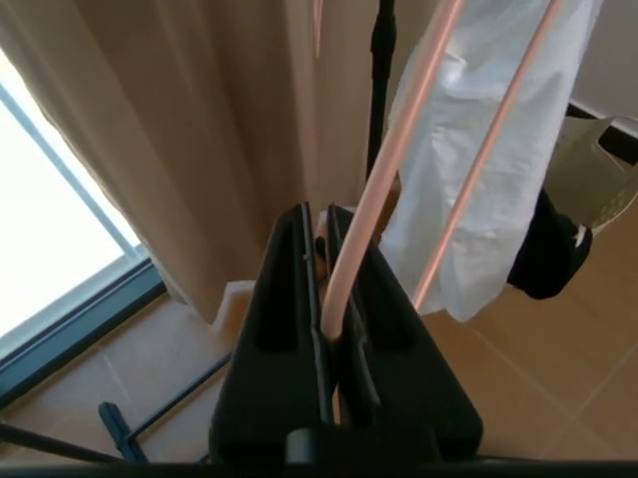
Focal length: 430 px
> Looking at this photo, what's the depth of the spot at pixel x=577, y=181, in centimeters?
120.4 centimeters
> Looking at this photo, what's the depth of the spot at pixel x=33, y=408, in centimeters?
111.0 centimeters
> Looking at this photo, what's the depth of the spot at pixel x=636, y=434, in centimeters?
105.4 centimeters
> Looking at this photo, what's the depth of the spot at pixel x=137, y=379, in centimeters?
115.0 centimeters
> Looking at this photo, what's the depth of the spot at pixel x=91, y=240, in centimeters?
113.9 centimeters
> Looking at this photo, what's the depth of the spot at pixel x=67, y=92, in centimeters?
56.1 centimeters
